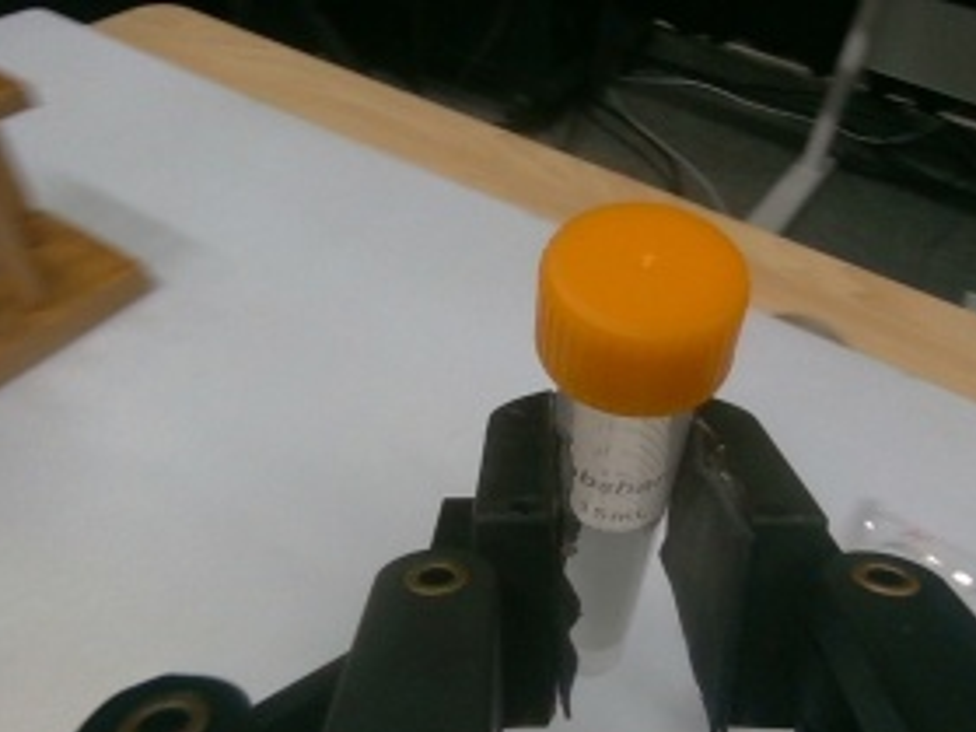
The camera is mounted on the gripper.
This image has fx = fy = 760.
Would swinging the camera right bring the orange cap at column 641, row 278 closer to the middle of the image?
Yes
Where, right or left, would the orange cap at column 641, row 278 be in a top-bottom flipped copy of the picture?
Right
